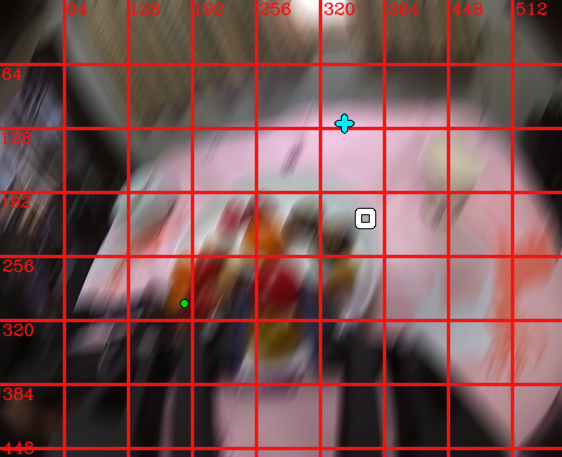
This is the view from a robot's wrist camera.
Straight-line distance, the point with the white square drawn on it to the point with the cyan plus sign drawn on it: 24 cm.
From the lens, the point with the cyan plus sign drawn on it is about 36 cm away.
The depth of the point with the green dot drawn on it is 19 cm.
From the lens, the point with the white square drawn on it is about 21 cm away.
